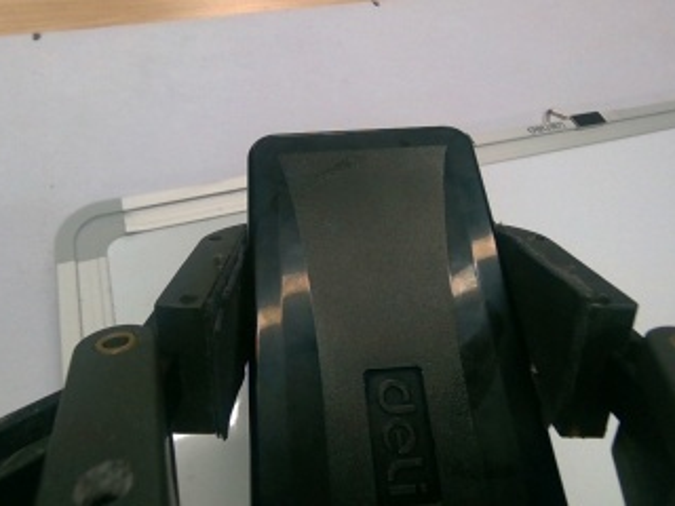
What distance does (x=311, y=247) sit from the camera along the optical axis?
3.36 inches

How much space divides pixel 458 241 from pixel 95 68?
0.743 feet

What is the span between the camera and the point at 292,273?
84 mm

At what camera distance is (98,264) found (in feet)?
0.530

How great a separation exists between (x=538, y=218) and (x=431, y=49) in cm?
13.1

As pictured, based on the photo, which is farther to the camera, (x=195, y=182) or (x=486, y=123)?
(x=486, y=123)

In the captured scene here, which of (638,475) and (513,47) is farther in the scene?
(513,47)

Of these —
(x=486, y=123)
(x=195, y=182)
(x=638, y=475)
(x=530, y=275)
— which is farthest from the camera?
(x=486, y=123)

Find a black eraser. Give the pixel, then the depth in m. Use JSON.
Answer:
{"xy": [365, 317], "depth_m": 0.080}

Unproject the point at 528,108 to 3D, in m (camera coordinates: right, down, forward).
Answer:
(0.106, -0.080, 0.257)

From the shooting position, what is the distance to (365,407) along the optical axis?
0.241 feet

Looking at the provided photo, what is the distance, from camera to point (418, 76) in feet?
0.853

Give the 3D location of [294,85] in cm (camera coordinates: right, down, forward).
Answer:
(-2.3, -8.9, 24.3)

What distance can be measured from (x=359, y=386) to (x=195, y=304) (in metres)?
0.029

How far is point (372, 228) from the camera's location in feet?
0.286

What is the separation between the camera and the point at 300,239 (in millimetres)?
86

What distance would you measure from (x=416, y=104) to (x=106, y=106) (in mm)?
158

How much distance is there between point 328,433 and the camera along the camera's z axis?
0.235 feet
